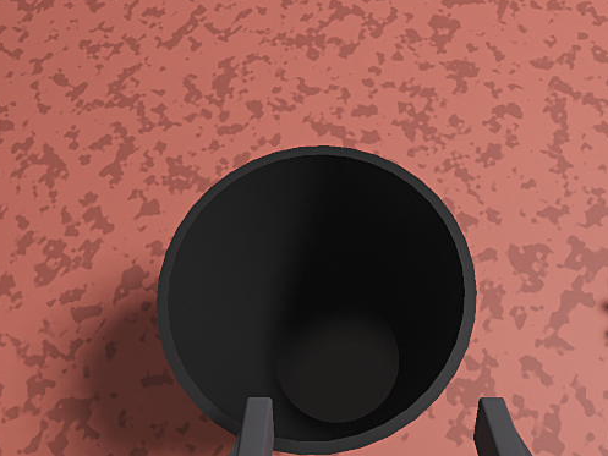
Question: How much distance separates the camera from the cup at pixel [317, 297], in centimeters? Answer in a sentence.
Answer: The cup at pixel [317, 297] appears at a camera distance of 25.6 centimeters.

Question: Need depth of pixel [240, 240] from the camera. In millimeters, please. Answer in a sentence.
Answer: Relative to the camera, pixel [240, 240] sits at a depth of 190 millimeters.

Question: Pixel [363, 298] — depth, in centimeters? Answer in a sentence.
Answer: Seen from the camera, pixel [363, 298] lies at a depth of 25.2 centimeters.

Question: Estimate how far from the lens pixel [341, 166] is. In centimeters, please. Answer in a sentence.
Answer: The depth of pixel [341, 166] is 17.2 centimeters.

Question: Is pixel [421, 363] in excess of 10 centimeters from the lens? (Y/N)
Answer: Y

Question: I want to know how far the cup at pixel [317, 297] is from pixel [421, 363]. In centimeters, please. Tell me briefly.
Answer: Straight-line distance, the cup at pixel [317, 297] to pixel [421, 363]: 7.6 centimeters.

